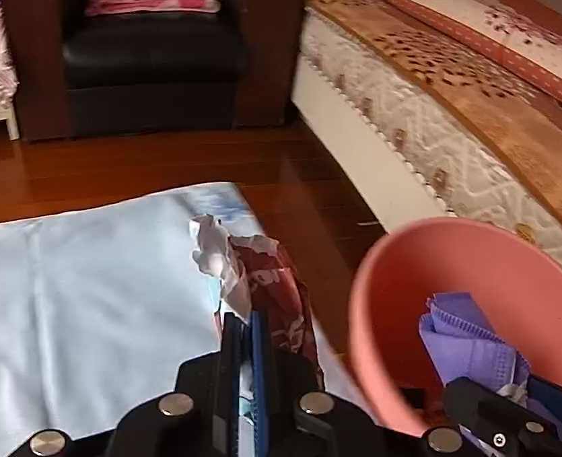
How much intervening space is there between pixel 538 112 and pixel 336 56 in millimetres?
598

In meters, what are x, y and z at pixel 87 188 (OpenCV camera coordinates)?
(-0.550, -0.112, 1.085)

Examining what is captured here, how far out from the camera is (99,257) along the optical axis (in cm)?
28.5

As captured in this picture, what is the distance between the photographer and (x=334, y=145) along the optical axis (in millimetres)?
1168

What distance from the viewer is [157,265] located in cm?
29.1

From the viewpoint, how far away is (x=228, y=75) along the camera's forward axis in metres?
1.238

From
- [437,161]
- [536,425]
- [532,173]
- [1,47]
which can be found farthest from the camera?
[1,47]

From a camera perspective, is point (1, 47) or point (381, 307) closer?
point (381, 307)

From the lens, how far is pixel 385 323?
36.0 cm

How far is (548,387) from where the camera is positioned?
146mm

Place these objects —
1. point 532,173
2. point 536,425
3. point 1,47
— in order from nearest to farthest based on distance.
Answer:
point 536,425, point 532,173, point 1,47

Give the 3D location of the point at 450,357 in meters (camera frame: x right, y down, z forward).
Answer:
(0.075, 0.056, 0.164)

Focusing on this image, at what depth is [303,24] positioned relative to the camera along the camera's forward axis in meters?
1.220

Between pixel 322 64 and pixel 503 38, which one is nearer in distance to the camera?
pixel 503 38

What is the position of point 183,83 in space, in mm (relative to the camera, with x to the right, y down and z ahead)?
(-298, -453, 1207)

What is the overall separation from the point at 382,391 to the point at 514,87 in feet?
2.551

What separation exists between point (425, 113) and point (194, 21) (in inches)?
32.63

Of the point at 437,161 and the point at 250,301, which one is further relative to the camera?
the point at 437,161

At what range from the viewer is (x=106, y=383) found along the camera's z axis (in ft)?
0.736

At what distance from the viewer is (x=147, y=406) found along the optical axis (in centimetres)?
7.7

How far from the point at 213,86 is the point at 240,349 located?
49.61 inches

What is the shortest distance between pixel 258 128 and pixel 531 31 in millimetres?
950

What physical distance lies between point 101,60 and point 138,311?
1056mm
